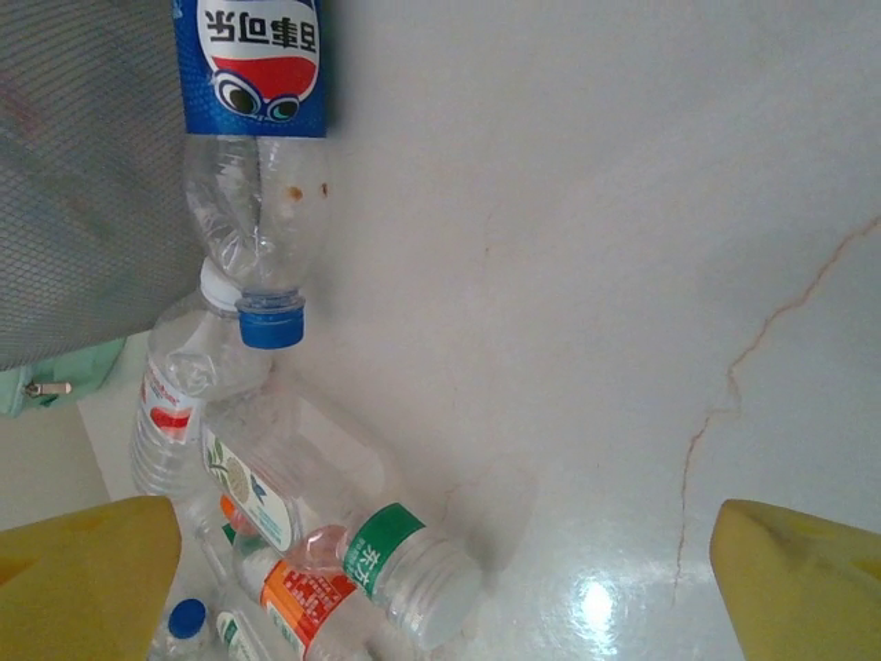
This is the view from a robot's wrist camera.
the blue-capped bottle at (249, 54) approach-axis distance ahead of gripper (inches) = 6.0
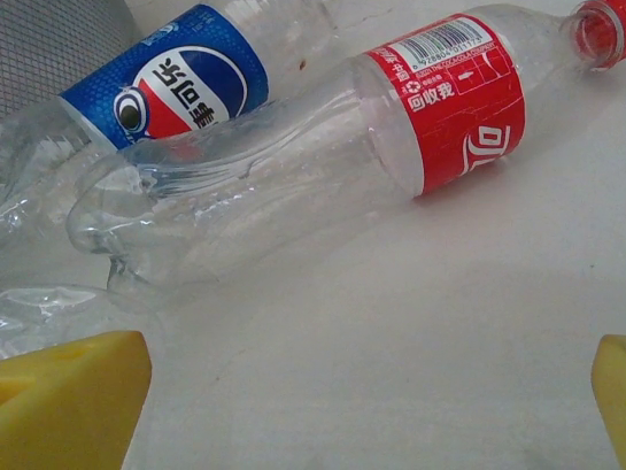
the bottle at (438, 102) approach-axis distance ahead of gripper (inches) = 3.3
